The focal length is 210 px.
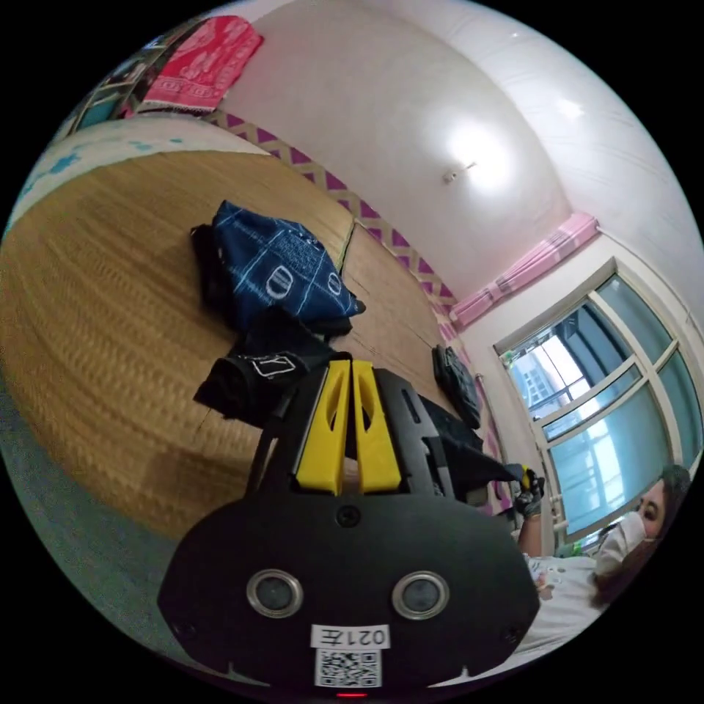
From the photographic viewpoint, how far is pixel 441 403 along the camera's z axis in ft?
2.763

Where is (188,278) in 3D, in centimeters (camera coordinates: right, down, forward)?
(-32.4, -15.4, 30.4)

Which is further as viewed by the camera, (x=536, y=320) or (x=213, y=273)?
(x=536, y=320)

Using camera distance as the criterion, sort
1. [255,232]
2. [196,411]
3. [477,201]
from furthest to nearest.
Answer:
[477,201] > [255,232] > [196,411]

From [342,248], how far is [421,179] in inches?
54.19

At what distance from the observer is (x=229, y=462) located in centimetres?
22.6

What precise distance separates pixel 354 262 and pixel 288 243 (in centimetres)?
66.4

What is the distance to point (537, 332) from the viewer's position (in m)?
1.661

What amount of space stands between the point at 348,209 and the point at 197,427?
2.197 m

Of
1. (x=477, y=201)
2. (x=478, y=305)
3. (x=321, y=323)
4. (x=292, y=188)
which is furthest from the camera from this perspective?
(x=478, y=305)

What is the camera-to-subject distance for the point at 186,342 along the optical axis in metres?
0.260

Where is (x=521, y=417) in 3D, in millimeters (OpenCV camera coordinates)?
(1410, 505, 1391)

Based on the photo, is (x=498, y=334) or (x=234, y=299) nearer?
(x=234, y=299)

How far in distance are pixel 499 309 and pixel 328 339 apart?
228.5cm

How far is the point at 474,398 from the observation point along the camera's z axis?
3.349ft

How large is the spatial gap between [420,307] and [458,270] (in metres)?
1.129

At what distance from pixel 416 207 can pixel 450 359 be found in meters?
1.669

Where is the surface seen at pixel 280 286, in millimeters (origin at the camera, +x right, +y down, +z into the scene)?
(-144, -136, 364)

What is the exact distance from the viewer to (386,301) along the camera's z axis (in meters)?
1.026

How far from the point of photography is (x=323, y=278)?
476 millimetres

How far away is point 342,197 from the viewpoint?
1.669 metres

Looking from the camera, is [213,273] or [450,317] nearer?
[213,273]

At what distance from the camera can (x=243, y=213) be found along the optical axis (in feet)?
1.067
